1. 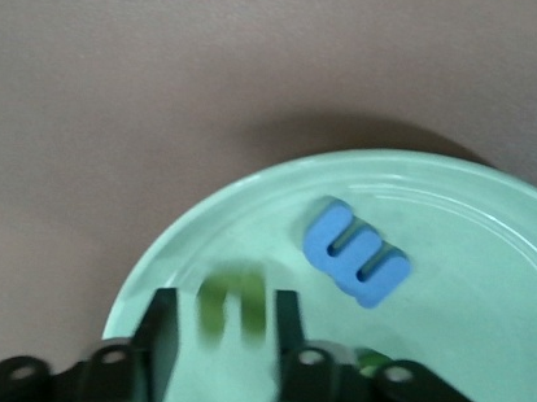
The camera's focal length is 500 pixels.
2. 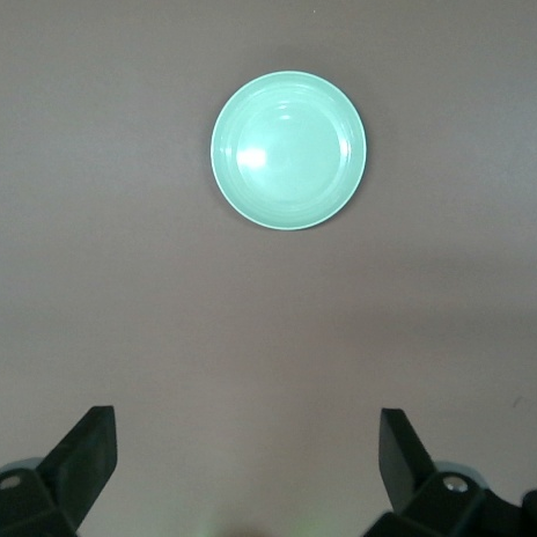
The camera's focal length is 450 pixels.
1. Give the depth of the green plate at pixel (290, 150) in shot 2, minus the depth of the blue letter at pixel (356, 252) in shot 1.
41.9 centimeters.
